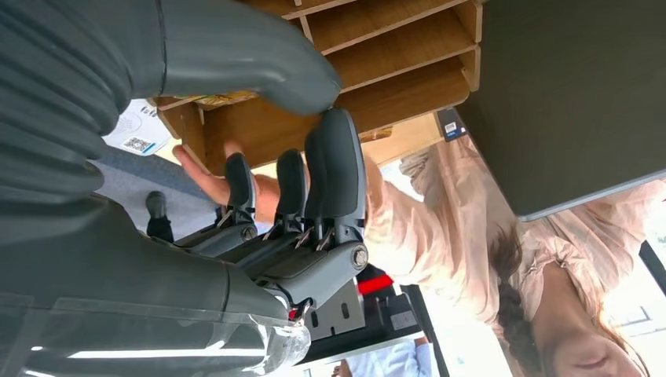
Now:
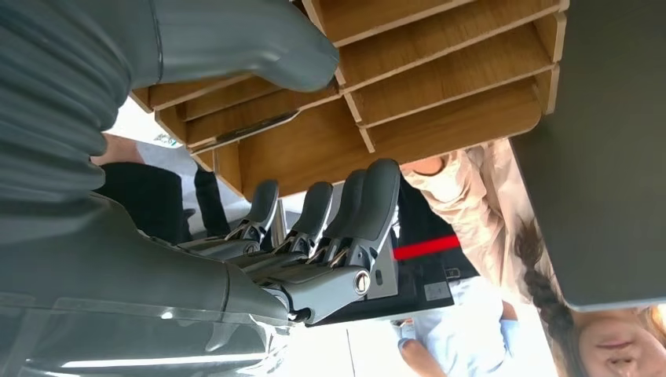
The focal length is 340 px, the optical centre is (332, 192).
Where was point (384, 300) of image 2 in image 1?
[352, 333]
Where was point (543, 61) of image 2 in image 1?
[468, 42]
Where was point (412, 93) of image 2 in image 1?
[368, 69]
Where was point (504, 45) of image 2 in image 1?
[437, 30]
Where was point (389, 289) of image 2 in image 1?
[357, 321]
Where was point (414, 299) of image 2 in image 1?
[382, 329]
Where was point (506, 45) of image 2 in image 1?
[439, 30]
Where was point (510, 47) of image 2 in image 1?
[441, 32]
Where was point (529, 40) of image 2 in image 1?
[455, 26]
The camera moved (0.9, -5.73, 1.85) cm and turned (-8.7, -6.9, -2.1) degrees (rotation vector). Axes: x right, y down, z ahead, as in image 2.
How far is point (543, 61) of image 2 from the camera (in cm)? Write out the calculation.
In image 1: (468, 42)
Lens distortion: small
With the camera's turn undone = (468, 42) rotated by (8.7, 6.9, 2.1) degrees = (540, -30)
Disparity in y = -30 - 61 = -91 px
Pixels from centre = -30 - 192 = -222 px
Depth = (focal length · move down - pixels from centre · move ahead) / disparity = (340 · (-5.73) - (-222) · 1.85) / (-91) = (-1948.2 - (-410.7)) / (-91) = -1537.5 / (-91) = 16.9 cm
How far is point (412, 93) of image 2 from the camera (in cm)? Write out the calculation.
In image 1: (368, 69)
Lens distortion: small
With the camera's turn undone = (368, 69) rotated by (8.7, 6.9, 2.1) degrees = (420, 5)
Disparity in y = 5 - 93 = -88 px
Pixels from centre = 5 - 192 = -187 px
Depth = (focal length · move down - pixels from centre · move ahead) / disparity = (340 · (-5.73) - (-187) · 1.85) / (-88) = (-1948.2 - (-345.95)) / (-88) = -1602.25 / (-88) = 18.2 cm
